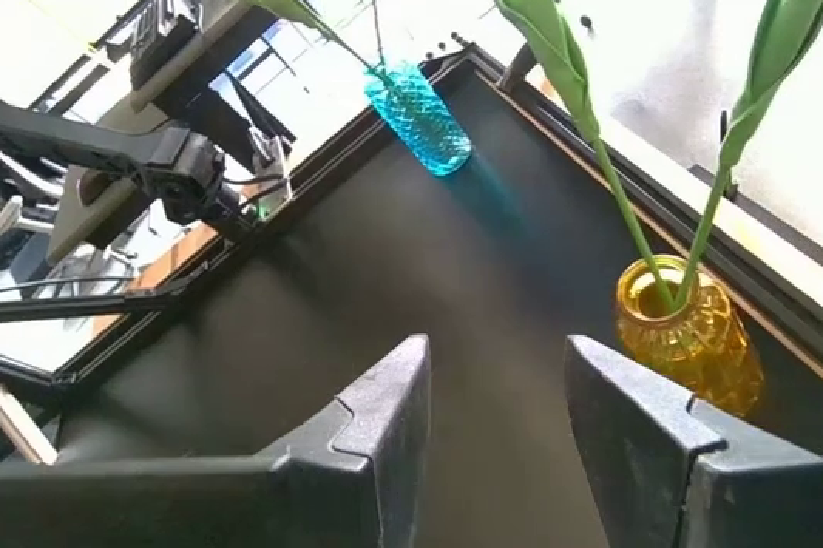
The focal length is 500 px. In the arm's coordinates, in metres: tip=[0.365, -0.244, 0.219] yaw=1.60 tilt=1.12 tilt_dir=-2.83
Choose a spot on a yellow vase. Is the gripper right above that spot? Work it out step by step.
Yellow vase: pixel (686, 335)
Going straight down, the gripper lands at: (690, 542)
Gap right in the image ≈ 0.031 m
Gap up in the image ≈ 0.064 m
Image right, in the arm's axes = (cos(yaw), sin(yaw)) = (cos(1.60), sin(1.60)) = (-0.029, 1.000)
Image up, in the arm's axes = (-sin(yaw), cos(yaw)) = (-1.000, -0.029)
Move = gap right * image right + gap up * image up = 0.031 * (-0.029, 1.000) + 0.064 * (-1.000, -0.029) = (-0.065, 0.029) m
Target = tip + move = (0.365, -0.244) + (-0.065, 0.029) = (0.300, -0.215) m
Length of the move = sqrt((-0.065)^2 + 0.029^2) = 0.071 m
Lined up (within 0.02 m)? 0.071 >= 0.02, so no
